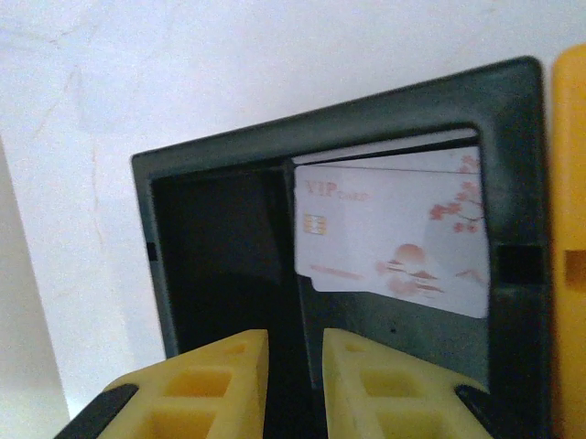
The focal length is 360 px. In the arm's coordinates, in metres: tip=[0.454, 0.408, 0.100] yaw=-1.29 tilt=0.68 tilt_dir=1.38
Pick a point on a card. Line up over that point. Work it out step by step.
Card: at (394, 238)
Spot straight below the gripper: (397, 274)
Error right in the image ≈ -0.002 m
Error up in the image ≈ 0.015 m
Image right, in the arm's axes = (cos(yaw), sin(yaw)) = (cos(-1.29), sin(-1.29)) = (0.277, -0.961)
Image up, in the arm's axes = (-sin(yaw), cos(yaw)) = (0.961, 0.277)
Move = error right · image right + error up · image up = -0.002 · (0.277, -0.961) + 0.015 · (0.961, 0.277) = (0.014, 0.006) m
New position = tip + move = (0.454, 0.408) + (0.014, 0.006) = (0.468, 0.414) m
Distance to move = √(0.014² + 0.006²) = 0.015 m
Lined up already (within 0.02 m)? 0.015 < 0.02, so yes
